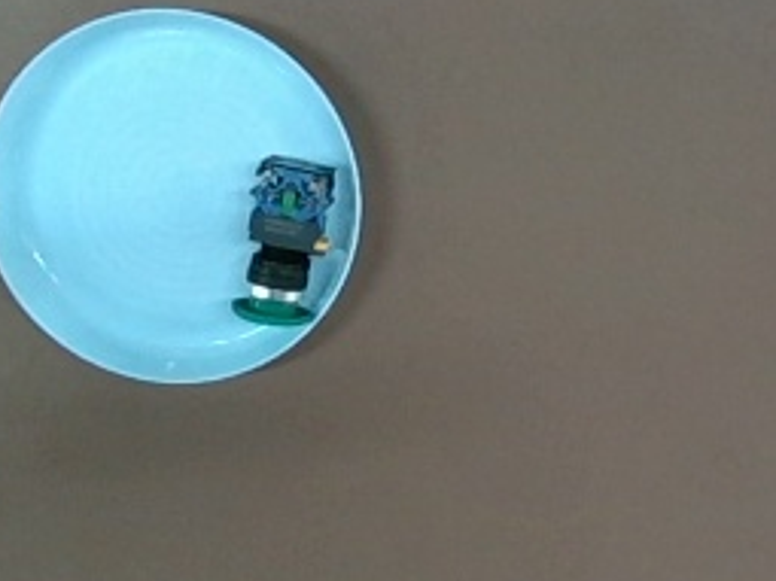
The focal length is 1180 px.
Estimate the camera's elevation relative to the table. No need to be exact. approx. 58 cm
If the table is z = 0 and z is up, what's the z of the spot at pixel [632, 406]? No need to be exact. approx. 0 cm
